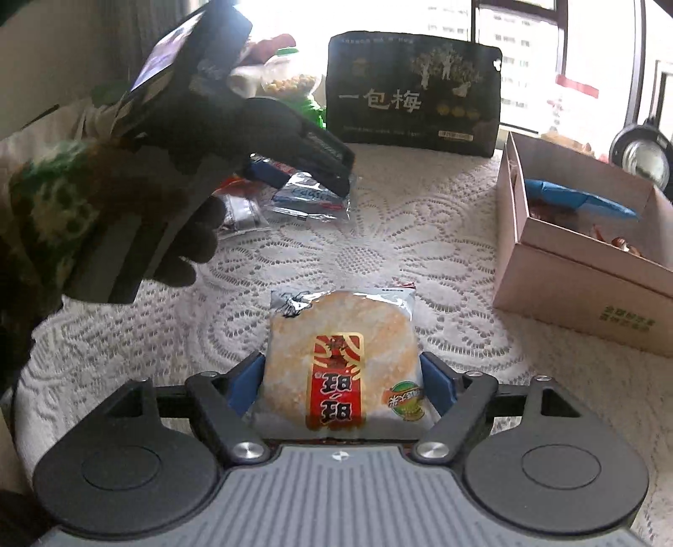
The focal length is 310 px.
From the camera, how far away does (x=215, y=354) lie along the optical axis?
0.620 feet

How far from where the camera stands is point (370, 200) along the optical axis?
0.320 meters

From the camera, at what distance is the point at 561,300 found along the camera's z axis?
6.96 inches

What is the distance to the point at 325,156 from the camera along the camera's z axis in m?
0.177

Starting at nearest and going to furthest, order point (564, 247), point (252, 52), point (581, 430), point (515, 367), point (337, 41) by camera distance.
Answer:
1. point (581, 430)
2. point (564, 247)
3. point (515, 367)
4. point (337, 41)
5. point (252, 52)

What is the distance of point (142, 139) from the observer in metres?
0.125

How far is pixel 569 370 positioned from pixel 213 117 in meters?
0.269

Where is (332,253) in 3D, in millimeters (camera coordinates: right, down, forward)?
(-6, -26, 261)

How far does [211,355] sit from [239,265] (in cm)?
8.4

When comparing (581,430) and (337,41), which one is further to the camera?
(337,41)

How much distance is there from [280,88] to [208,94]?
329 mm

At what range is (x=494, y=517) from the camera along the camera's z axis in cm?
3.7

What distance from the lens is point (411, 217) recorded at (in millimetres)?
297

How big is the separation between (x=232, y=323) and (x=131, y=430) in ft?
0.507

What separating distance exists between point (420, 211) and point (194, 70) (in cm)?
24.3

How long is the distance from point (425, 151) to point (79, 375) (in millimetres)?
470

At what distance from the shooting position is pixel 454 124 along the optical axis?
1.199 feet

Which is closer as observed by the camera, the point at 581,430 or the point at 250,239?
the point at 581,430

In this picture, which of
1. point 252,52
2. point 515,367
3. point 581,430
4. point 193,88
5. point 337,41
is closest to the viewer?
point 581,430

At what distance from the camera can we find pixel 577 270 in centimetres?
15.9

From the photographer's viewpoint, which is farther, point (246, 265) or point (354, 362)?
point (246, 265)

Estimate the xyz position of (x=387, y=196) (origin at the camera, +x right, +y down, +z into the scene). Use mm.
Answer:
(50, -94, 323)

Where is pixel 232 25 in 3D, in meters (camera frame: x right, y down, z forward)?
(-0.062, -0.149, 0.126)
